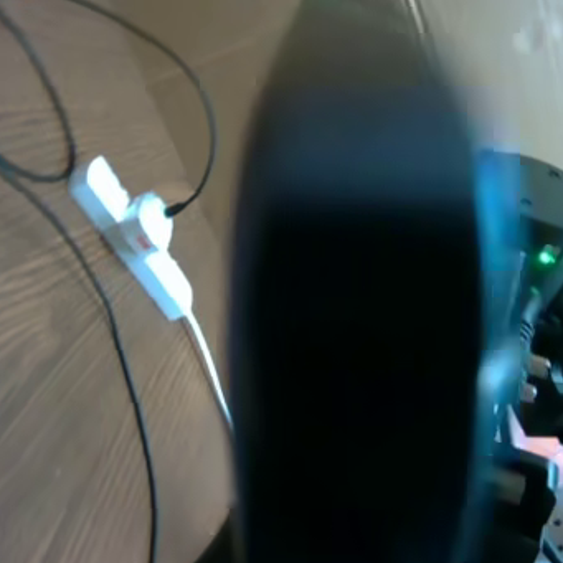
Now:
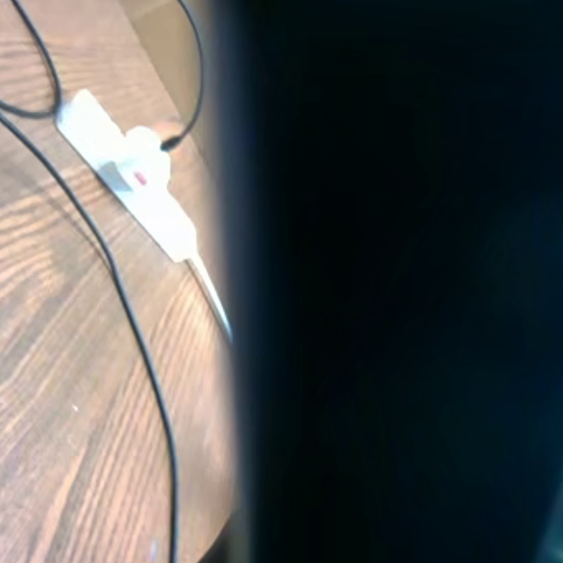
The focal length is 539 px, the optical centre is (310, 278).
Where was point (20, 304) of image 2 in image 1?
[16, 366]
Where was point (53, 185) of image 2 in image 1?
[61, 245]
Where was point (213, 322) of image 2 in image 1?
[203, 382]
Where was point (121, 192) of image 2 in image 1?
[123, 252]
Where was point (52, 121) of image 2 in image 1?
[63, 184]
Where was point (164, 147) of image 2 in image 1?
[168, 213]
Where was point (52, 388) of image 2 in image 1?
[37, 452]
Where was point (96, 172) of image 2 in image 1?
[101, 233]
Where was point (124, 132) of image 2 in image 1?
[131, 197]
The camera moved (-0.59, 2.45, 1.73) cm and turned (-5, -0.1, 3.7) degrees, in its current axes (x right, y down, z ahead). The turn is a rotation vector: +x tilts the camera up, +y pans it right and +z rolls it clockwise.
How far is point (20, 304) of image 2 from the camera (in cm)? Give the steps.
Match in image 1: (16, 366)
Lens distortion: small
Without the rotation = (16, 366) rotated by (5, 0.1, -3.7) degrees = (25, 337)
Parallax in y = 337 − 304 = 33 px
Pixels from centre = 337 − 278 = 59 px
Depth = (focal length × move down − pixels from centre × move ahead) ÷ parallax = (539 × 2.45 − 59 × 1.73) ÷ 33 = (1320.55 − 102.07) ÷ 33 = 1218.48 ÷ 33 = 36.9 cm
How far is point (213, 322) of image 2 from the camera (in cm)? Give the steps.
Match in image 1: (203, 382)
Lens distortion: small
Without the rotation = (203, 382) rotated by (5, 0.1, -3.7) degrees = (211, 340)
Parallax in y = 340 − 322 = 18 px
Pixels from centre = 340 − 278 = 62 px
Depth = (focal length × move down − pixels from centre × move ahead) ÷ parallax = (539 × 2.45 − 62 × 1.73) ÷ 18 = (1320.55 − 107.26) ÷ 18 = 1213.29 ÷ 18 = 67.4 cm
